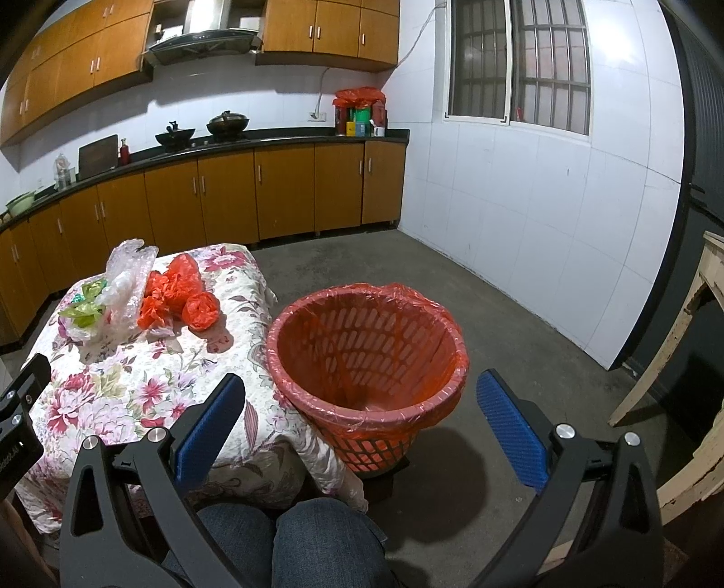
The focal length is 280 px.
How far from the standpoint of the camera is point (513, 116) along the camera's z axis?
1.21m

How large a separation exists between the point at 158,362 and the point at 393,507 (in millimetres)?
634

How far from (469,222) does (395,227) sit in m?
0.84

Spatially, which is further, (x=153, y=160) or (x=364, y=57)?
(x=364, y=57)

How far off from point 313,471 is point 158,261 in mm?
613

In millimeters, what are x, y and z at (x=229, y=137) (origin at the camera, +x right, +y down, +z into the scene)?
(-938, -1107, 1589)

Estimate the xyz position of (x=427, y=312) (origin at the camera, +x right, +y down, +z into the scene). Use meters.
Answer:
(0.108, 0.032, 0.452)

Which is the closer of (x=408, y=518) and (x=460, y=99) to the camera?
(x=408, y=518)

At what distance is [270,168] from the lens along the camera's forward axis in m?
1.63

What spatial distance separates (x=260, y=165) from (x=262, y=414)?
1.73 m

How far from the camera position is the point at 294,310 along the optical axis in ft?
1.41

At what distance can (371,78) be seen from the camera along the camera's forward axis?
2037 mm

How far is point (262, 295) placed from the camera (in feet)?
1.83

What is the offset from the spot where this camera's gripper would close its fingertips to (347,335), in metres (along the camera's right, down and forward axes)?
(-0.028, 0.042, 0.388)

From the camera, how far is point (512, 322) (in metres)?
1.26

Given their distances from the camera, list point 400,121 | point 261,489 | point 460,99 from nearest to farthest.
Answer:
1. point 261,489
2. point 460,99
3. point 400,121

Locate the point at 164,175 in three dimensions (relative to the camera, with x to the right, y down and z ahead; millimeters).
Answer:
(-1234, -736, 1304)

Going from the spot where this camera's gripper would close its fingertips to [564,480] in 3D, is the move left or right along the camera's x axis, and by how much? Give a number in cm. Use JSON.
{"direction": "right", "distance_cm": 5.0}

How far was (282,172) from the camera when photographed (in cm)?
168.4

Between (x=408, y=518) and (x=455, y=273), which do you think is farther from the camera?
(x=455, y=273)

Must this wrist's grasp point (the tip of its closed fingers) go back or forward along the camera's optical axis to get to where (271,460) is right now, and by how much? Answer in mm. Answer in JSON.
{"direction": "forward", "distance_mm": 121}

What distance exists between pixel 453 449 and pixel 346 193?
1.79m

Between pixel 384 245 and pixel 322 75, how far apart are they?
162.6cm

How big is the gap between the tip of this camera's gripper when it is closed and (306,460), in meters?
0.22

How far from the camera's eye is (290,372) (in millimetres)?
378

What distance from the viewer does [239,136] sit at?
167.3 cm

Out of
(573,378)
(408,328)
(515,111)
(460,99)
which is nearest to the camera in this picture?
(408,328)
